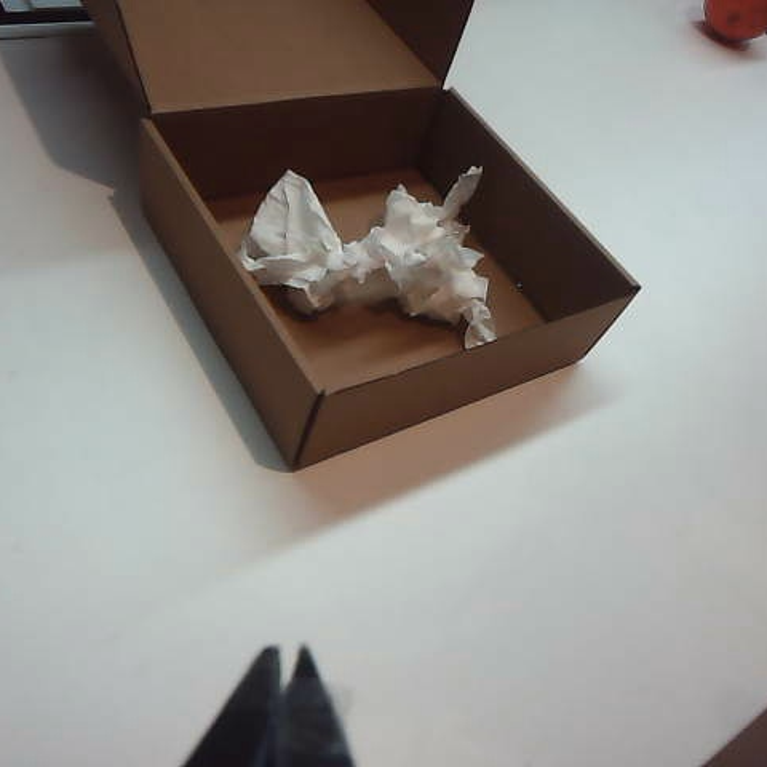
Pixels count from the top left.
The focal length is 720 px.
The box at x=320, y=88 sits 15.4in from the gripper's fingertips.
